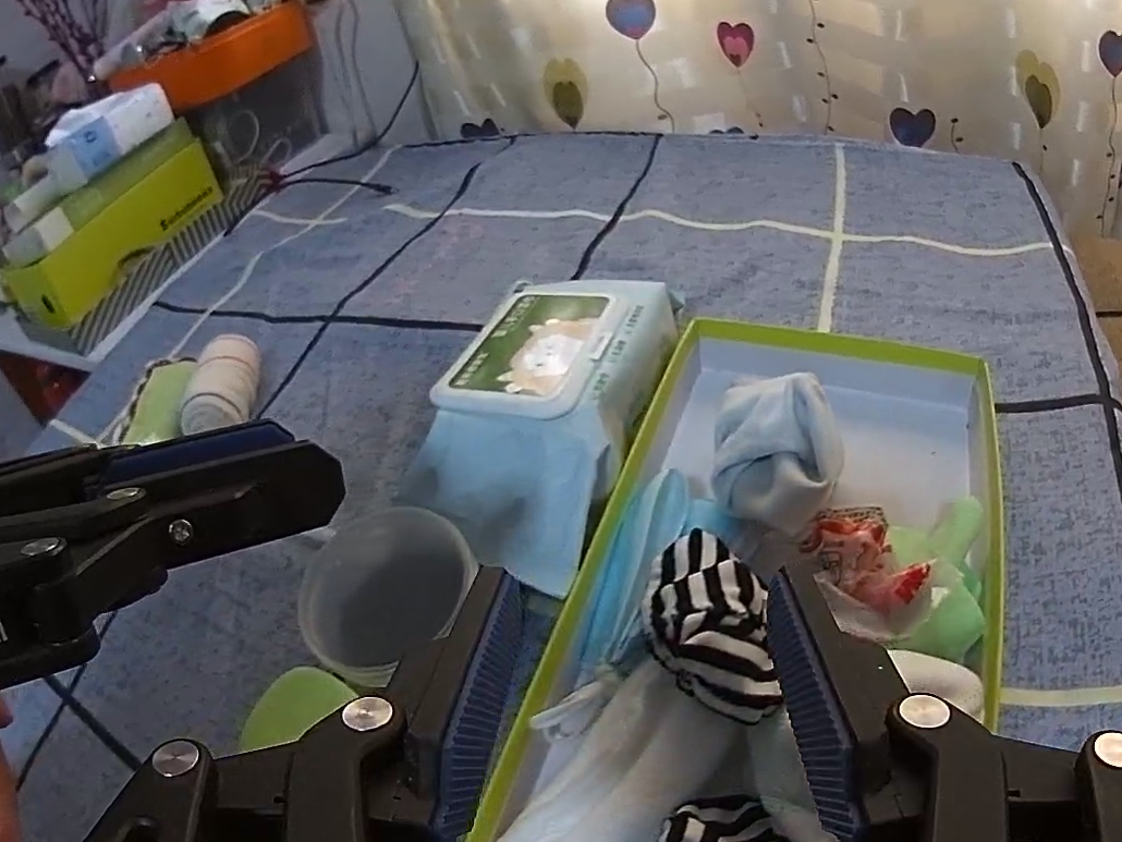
which one is more distant the pale blue cloth @ [777, 439] or the box @ [915, 414]
the box
How wide is the pale blue cloth @ [777, 439], so I know how far to open the claw? (in millimeters)
52 millimeters
Calculate the distance from the pale blue cloth @ [777, 439] to the box @ [915, 414]. (in millimeters)
110 millimeters
